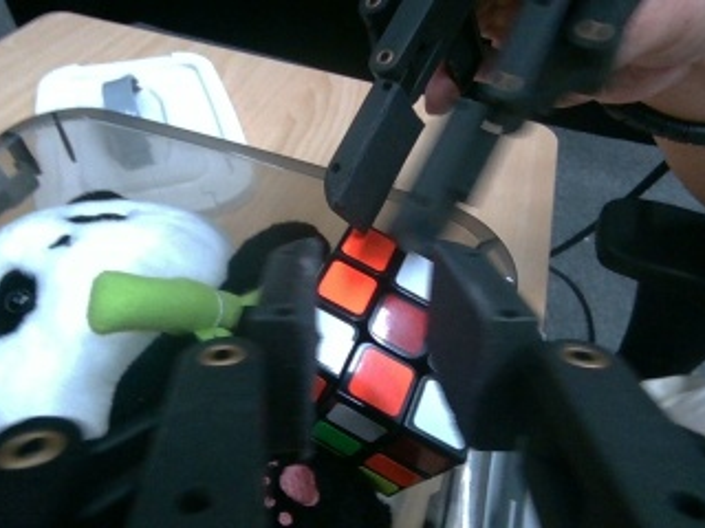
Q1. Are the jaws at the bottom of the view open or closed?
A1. The jaws are open, with a gap between them.

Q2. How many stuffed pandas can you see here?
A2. There is one stuffed panda.

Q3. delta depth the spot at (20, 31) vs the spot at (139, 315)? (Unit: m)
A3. 0.386 m

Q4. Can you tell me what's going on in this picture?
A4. Black gripper fingers are around a colourful puzzle cube beside a plush panda in a clear container on a wooden table, with a person's hand near another black gripper-like tool at the top.

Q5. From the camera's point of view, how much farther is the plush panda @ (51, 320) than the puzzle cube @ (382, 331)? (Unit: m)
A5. 0.029 m

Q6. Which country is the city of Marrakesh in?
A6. Morocco

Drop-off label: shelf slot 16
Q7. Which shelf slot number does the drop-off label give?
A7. The label gives shelf slot 16.

